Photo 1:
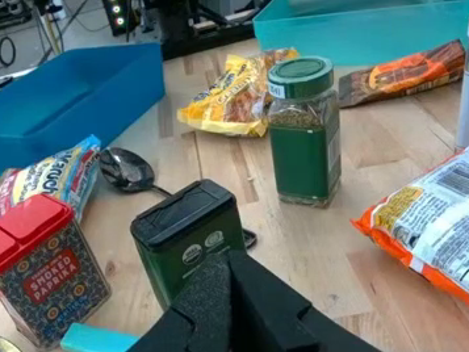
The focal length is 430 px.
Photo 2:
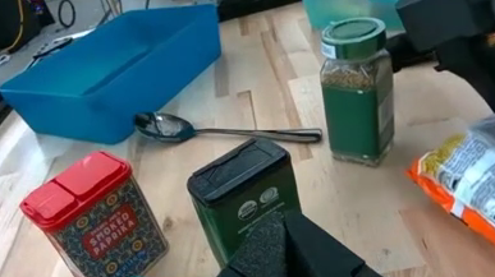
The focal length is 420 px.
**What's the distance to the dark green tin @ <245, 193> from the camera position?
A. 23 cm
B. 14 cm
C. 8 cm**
A

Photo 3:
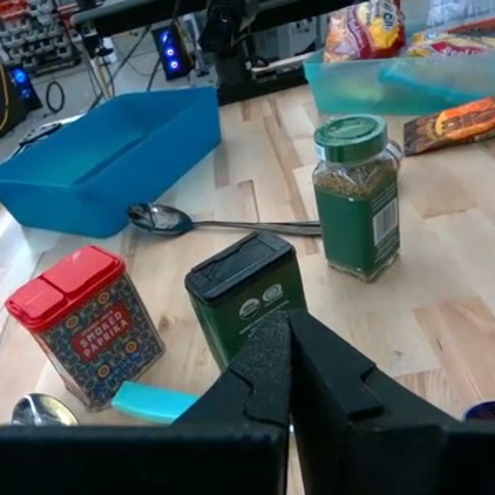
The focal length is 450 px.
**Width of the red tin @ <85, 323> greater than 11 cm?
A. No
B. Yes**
A

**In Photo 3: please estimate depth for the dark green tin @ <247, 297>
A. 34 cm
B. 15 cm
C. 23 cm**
C

